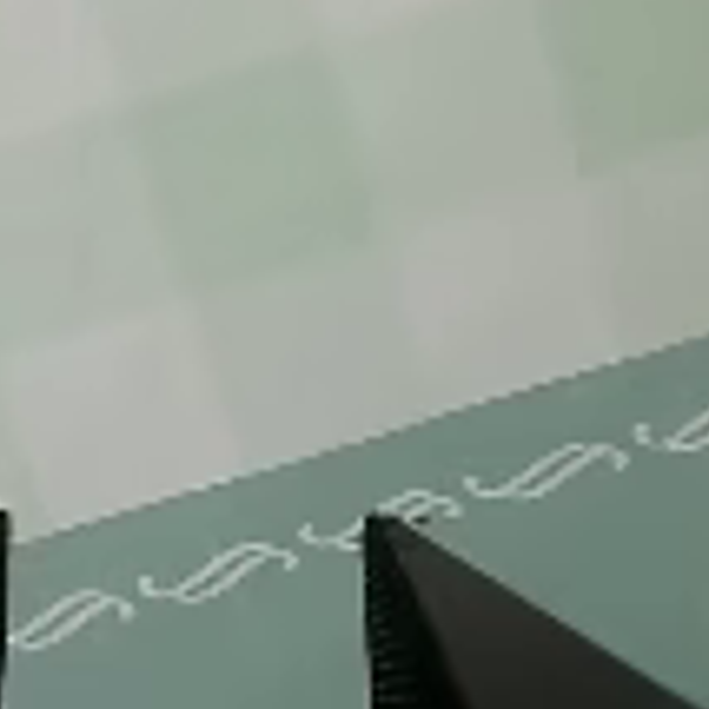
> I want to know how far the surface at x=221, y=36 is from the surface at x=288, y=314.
5.4 cm
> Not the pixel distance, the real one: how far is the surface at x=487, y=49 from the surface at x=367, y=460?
8.3 cm
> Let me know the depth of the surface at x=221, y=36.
28.5 cm
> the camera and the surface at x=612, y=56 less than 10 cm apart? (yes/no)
no
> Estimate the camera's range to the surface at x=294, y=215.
29.7 cm
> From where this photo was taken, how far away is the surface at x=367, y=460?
31.5 cm
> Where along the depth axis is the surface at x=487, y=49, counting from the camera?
29.2 cm
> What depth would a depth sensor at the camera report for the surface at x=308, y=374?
30.8 cm
